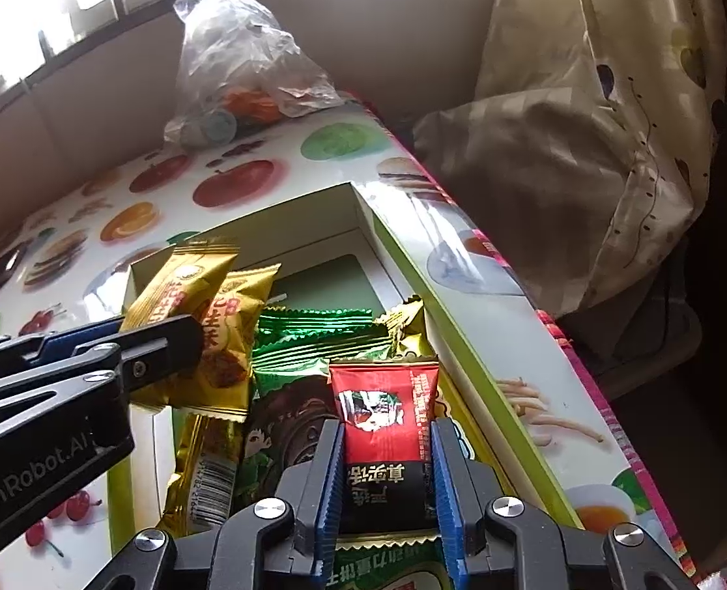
> What's the camera depth reading for the spot at pixel [577, 29]? Measure in centimeters.
About 42.6 cm.
> In this image, is the spot at pixel [271, 404] over 9 cm away from the camera? (yes/no)
Yes.
> Taking depth into account, what's the distance between the spot at pixel [659, 54] and the spot at pixel [678, 457]? Measure in centimeters.
About 68.0 cm.
> nearer the camera? the spot at pixel [299, 507] or the spot at pixel [591, 144]
The spot at pixel [299, 507].
> Find the real distance, not the image one, between the spot at pixel [591, 144] and the spot at pixel [577, 29]. Measure in centimeters.
About 19.5 cm.
